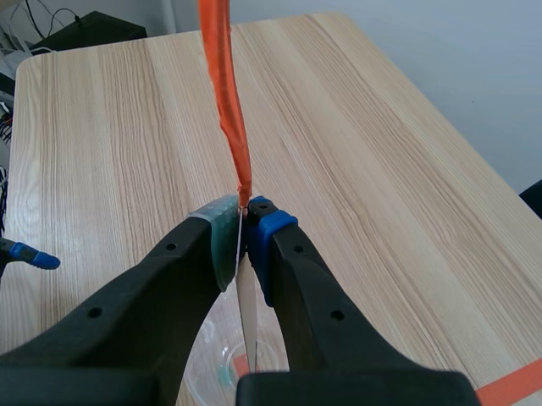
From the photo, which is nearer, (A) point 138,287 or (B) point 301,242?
(A) point 138,287

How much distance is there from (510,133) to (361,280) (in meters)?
0.602

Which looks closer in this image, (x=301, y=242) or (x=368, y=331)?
(x=368, y=331)

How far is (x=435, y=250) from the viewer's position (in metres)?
0.375

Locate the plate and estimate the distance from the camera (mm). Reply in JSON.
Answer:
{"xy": [215, 345], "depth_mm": 310}

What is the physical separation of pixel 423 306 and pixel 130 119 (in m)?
0.446

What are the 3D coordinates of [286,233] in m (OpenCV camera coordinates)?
(0.003, 0.009, 0.098)

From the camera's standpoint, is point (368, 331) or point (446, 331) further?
point (446, 331)

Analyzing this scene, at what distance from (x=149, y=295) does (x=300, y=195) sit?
0.344 meters

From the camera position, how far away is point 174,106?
19.30 inches

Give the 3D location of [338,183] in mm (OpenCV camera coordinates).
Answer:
(79, -23, 424)

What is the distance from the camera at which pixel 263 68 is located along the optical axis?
552 millimetres

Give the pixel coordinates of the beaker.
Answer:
[216,368]

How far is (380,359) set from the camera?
0.187 ft

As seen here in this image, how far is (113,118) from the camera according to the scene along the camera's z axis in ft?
1.549

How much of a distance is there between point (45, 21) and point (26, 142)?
1.153 metres

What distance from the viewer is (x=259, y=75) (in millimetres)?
539

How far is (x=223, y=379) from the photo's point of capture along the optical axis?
0.294m

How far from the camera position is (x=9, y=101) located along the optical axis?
95.8cm
